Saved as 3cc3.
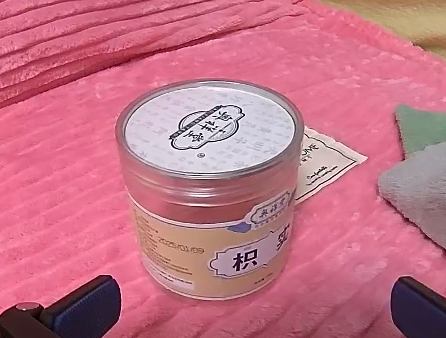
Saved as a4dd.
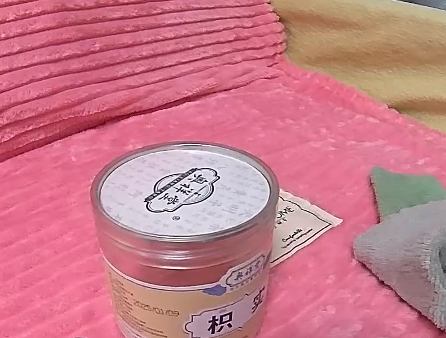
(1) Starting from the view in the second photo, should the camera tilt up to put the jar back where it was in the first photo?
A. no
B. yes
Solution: A.
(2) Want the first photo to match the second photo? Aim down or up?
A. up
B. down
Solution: A.
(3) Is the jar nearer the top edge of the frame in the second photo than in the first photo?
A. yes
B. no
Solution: B.
